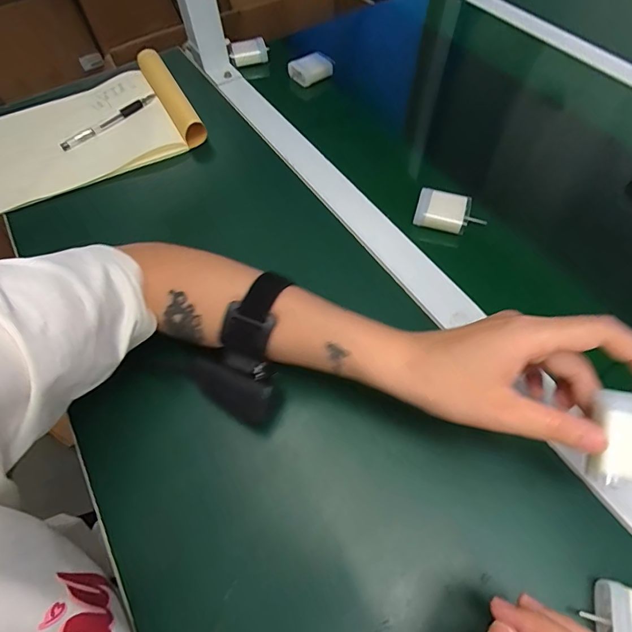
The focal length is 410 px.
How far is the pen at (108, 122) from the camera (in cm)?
50.8
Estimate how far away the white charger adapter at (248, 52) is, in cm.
57.7
